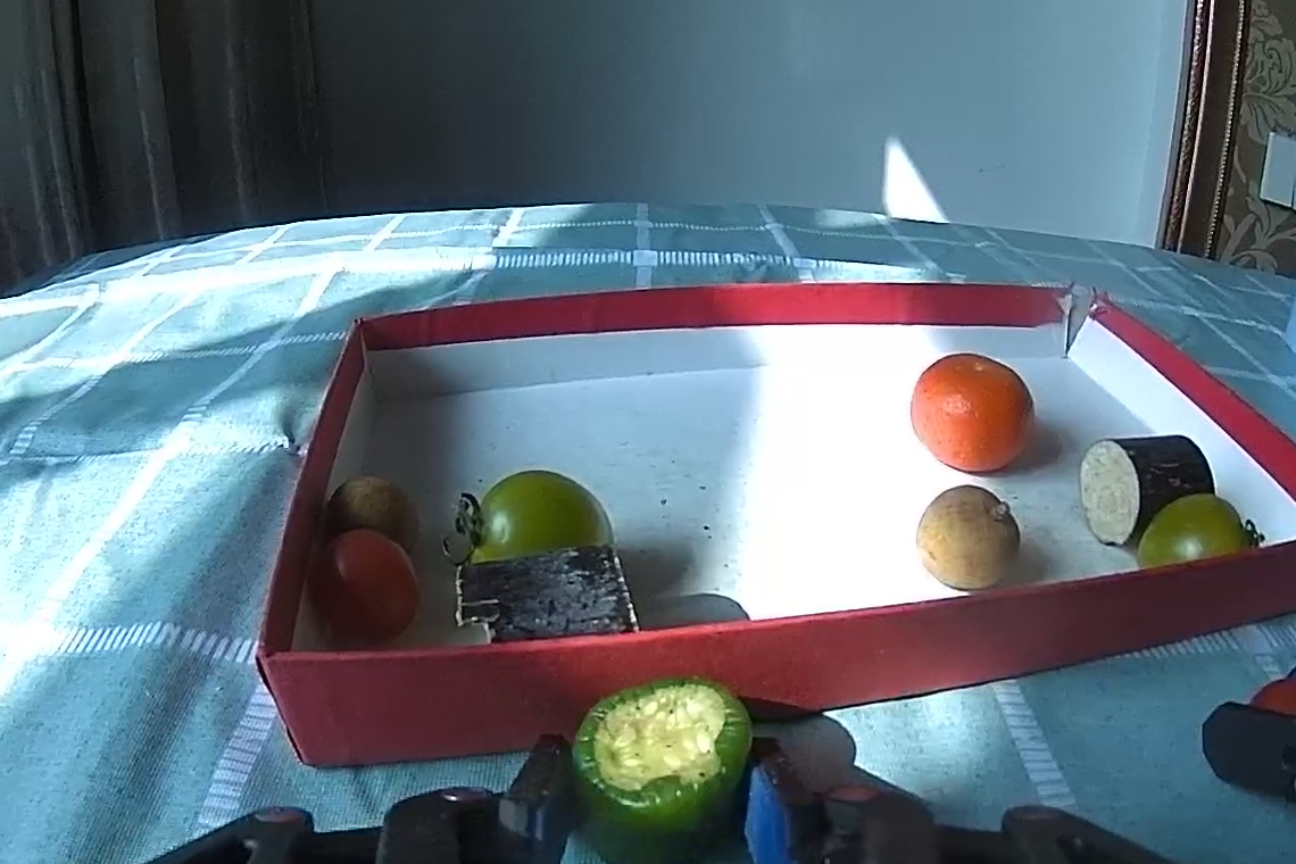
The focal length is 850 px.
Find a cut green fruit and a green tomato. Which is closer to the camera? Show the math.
Cut green fruit: at (662, 753), depth: about 14.7 cm
Green tomato: at (536, 512), depth: about 19.8 cm
Depths: 14.7 < 19.8
Closer to the camera: cut green fruit
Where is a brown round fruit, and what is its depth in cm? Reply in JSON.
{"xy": [965, 532], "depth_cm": 21.4}
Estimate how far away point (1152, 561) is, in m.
0.217
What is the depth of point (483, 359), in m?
0.315
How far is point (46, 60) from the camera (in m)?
0.612
